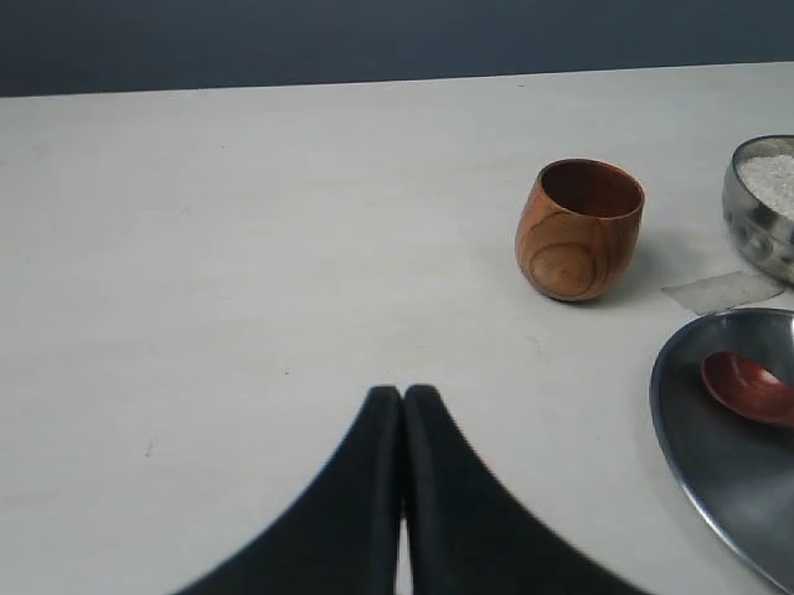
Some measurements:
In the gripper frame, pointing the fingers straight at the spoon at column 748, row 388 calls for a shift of 8.0 inches right and 4.6 inches down.
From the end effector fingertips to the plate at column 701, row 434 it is 11.1 inches.
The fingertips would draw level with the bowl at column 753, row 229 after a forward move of 11.7 inches.
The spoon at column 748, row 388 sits 12.3 inches from the gripper's fingertips.
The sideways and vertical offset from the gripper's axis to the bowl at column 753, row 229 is 9.4 inches right and 1.9 inches down.
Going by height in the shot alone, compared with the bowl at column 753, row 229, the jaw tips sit lower.
